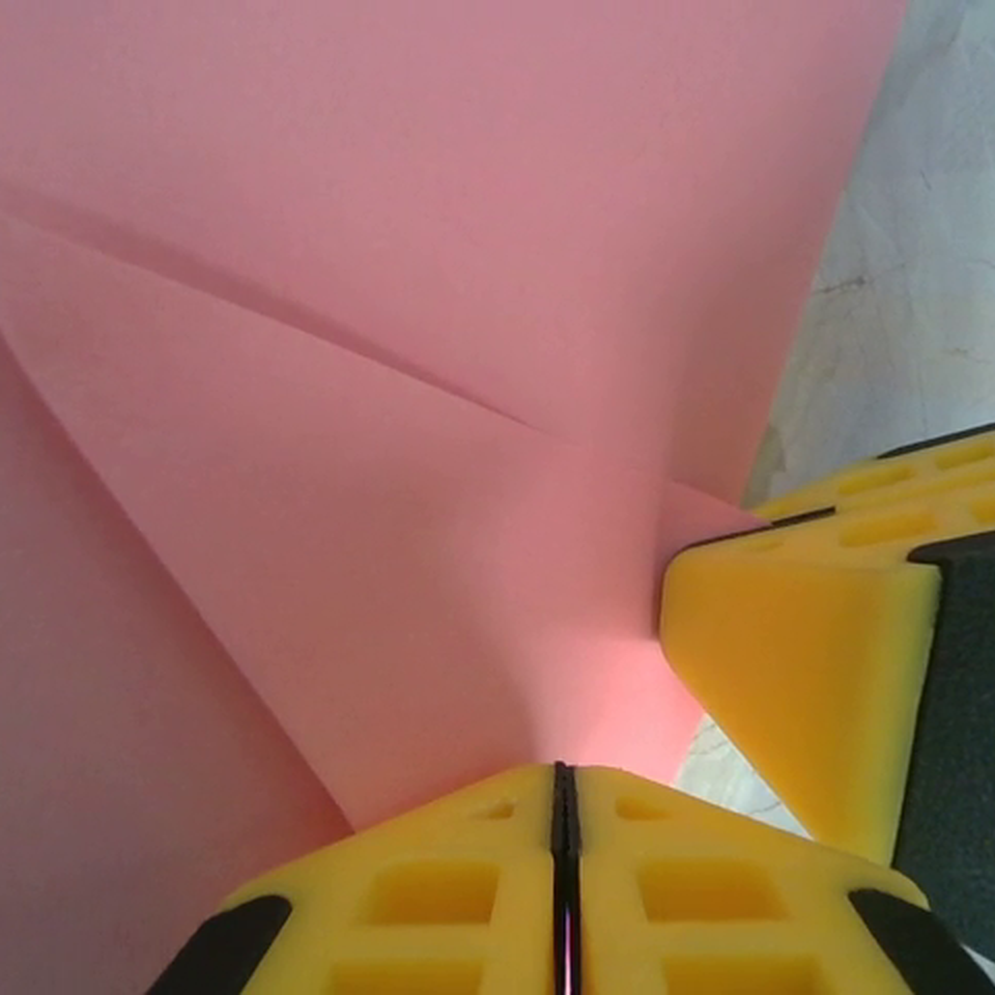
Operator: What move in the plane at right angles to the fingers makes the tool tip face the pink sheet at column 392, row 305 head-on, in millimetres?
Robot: Left by 16 mm / up by 56 mm
